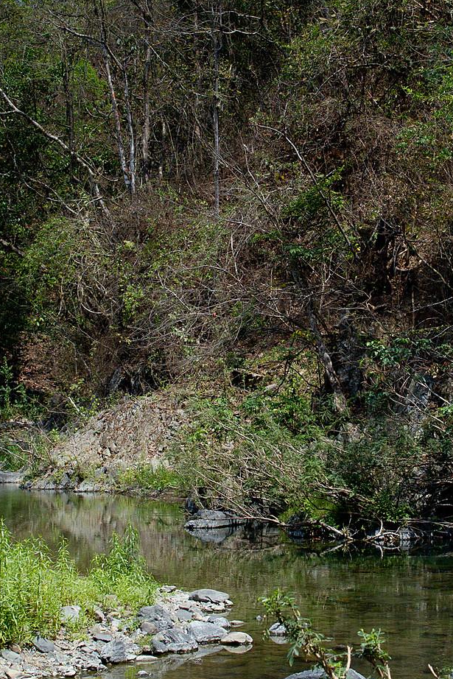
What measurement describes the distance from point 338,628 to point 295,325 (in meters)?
8.75

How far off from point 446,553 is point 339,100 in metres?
8.53

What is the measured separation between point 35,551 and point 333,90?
11.1m

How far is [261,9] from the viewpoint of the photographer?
2412 cm

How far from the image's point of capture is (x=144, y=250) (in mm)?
22303

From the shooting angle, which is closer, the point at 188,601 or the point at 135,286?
the point at 188,601

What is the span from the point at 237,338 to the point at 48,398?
7.06 m

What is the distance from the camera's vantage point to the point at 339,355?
54.6 feet

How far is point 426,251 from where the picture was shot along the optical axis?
51.6ft

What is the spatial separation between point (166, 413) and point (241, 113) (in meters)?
8.06

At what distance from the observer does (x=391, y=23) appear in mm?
17875

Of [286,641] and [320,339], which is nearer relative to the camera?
[286,641]

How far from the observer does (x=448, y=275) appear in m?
15.5

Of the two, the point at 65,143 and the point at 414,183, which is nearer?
the point at 414,183

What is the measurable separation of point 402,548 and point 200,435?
12.6ft

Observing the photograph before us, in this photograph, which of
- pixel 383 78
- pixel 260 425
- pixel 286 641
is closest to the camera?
pixel 286 641

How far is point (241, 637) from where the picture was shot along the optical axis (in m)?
9.05

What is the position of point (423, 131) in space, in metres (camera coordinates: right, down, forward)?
(2.88, -3.04, 15.51)

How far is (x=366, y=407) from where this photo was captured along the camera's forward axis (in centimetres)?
1515

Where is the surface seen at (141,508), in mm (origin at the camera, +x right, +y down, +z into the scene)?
(-1324, 2627, 16932)

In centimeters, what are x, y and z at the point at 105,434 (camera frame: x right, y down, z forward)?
(-231, 180, 2067)

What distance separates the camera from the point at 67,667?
8.02m

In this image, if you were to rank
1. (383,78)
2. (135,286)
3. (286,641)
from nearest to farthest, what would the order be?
(286,641) → (383,78) → (135,286)
